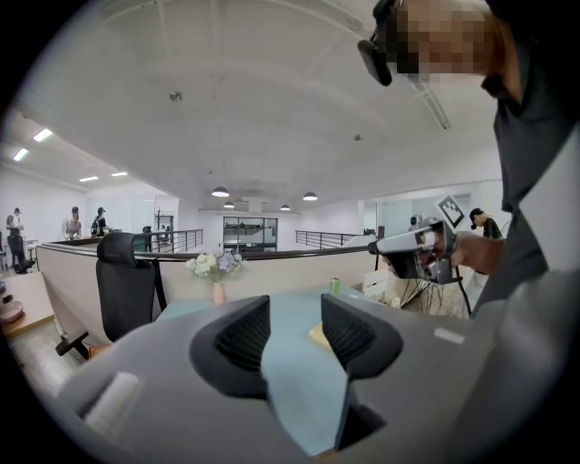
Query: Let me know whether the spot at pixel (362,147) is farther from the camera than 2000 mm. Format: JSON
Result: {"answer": true}
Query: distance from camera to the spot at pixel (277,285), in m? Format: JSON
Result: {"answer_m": 0.868}
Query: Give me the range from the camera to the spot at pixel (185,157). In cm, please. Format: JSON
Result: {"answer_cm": 296.5}
